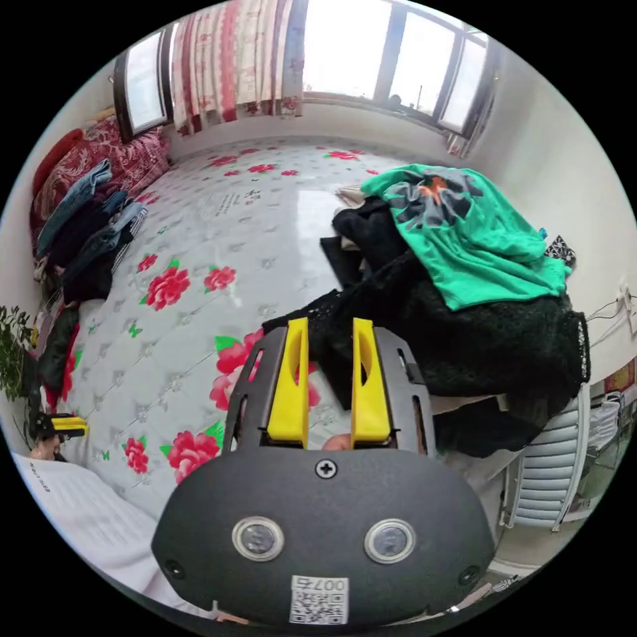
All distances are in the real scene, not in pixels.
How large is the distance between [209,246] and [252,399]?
524 mm

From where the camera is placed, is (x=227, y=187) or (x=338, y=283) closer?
(x=338, y=283)

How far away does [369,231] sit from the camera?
0.384 metres

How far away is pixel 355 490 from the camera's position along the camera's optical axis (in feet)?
0.123

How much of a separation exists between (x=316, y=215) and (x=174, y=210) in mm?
595

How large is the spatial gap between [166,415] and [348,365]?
0.345 m

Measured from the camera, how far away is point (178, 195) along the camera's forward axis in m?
0.610

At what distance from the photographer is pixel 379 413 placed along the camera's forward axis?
0.063m

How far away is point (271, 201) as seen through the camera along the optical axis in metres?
0.551

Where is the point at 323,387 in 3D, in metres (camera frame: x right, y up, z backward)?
(0.011, -0.108, -0.305)

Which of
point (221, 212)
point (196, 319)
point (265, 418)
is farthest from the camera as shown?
point (221, 212)

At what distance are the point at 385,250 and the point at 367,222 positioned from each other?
10.2cm

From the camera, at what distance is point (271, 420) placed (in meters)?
0.063

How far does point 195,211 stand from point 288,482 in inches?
31.91

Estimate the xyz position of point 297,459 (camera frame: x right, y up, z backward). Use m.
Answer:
(-0.006, -0.039, -0.046)

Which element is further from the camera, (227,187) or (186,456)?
(227,187)

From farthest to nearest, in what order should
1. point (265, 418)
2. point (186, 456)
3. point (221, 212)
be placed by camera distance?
point (221, 212)
point (186, 456)
point (265, 418)

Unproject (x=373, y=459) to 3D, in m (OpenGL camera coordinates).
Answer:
(0.017, -0.039, -0.045)

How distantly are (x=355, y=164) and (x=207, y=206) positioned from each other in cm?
77.7

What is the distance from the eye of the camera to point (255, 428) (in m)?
0.060

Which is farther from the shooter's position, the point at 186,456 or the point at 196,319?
the point at 196,319

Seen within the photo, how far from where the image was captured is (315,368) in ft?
1.044

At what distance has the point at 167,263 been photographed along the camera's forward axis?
415 millimetres
